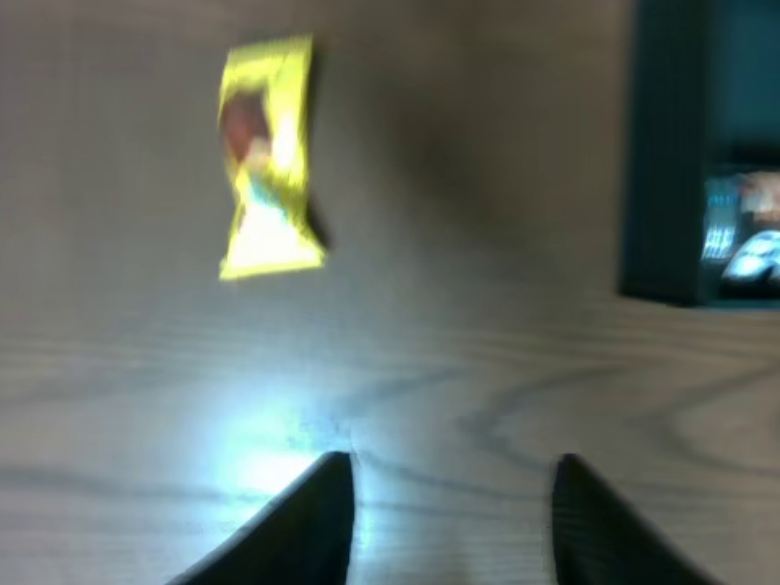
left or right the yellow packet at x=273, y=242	Left
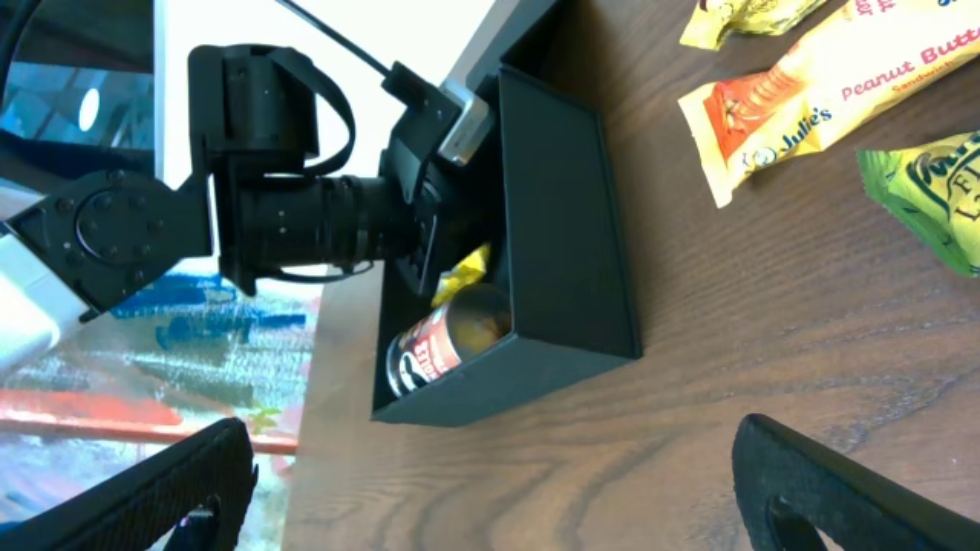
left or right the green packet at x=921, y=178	Right
